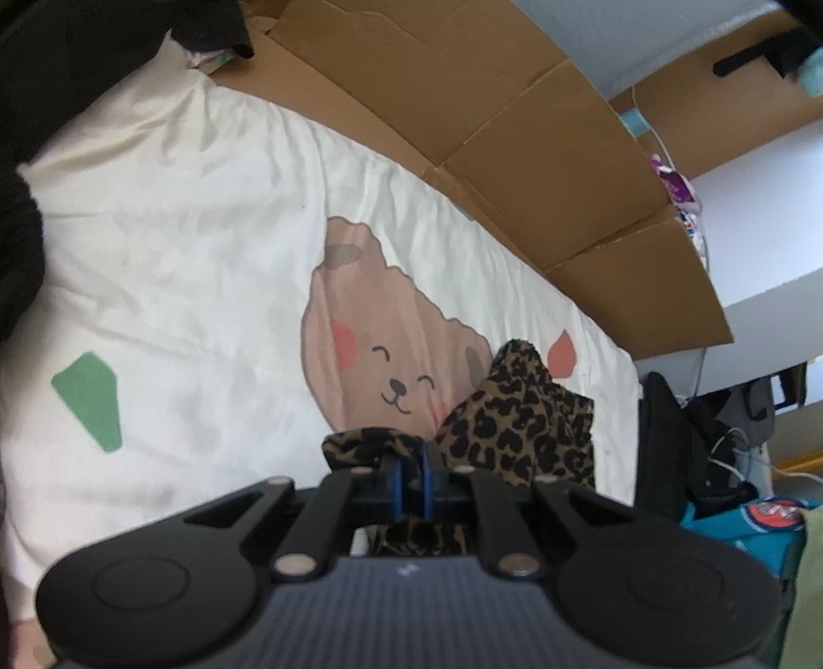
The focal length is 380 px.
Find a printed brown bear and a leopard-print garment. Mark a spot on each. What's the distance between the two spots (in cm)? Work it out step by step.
Printed brown bear: pixel (384, 358), depth ~ 26.4 cm
Leopard-print garment: pixel (521, 426), depth ~ 27.9 cm
Offset across the image ~ 11.4 cm
Depth offset = 27.9 - 26.4 = 1.5 cm
Straight-line distance = sqrt(offset across the image**2 + depth offset**2) = sqrt(11.4**2 + 1.5**2) = 11.5 cm
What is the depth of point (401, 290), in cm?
29.3
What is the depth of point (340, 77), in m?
0.341
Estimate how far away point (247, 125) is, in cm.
23.5
